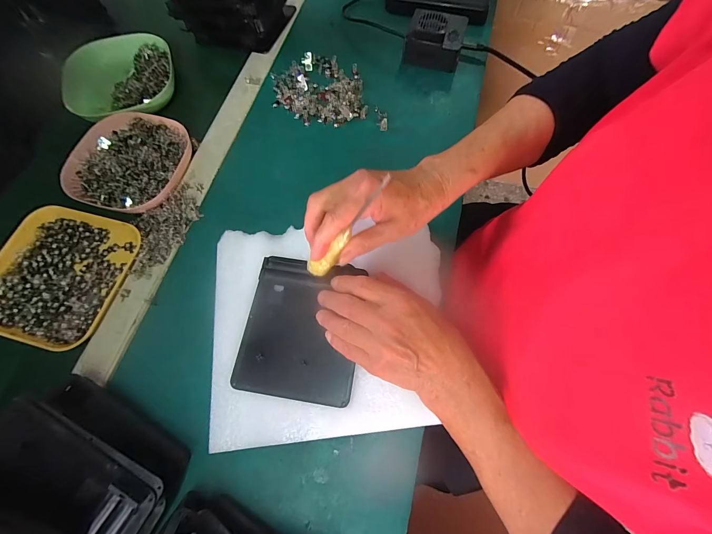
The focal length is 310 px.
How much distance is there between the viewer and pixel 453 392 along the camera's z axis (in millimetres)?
253

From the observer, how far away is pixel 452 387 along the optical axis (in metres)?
0.254

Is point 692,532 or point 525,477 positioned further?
point 525,477

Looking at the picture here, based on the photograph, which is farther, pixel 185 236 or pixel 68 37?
pixel 68 37

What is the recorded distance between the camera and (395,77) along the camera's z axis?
44.8cm

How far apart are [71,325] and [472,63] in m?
0.598

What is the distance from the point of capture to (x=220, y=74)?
478 millimetres

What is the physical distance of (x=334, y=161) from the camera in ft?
1.296

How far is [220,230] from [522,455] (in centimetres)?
35.6

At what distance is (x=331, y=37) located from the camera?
1.561 feet

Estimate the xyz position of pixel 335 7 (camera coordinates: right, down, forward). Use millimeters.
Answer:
(-34, -426, 512)

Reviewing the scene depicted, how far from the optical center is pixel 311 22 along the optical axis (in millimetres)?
490

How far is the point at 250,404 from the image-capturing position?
11.10 inches

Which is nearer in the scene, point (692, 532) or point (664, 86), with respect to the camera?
point (692, 532)

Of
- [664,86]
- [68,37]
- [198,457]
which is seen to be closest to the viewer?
[664,86]

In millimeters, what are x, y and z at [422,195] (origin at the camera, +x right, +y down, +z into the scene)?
(56, -60, 264)

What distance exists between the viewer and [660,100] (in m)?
0.203

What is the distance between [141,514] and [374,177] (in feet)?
0.993

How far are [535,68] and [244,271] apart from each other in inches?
36.15

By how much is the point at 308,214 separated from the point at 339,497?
0.246 meters

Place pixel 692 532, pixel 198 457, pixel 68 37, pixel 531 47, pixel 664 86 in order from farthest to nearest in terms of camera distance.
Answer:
pixel 531 47
pixel 68 37
pixel 198 457
pixel 664 86
pixel 692 532

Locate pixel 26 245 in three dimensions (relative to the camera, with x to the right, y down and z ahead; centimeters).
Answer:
(-37.6, -2.4, 35.6)
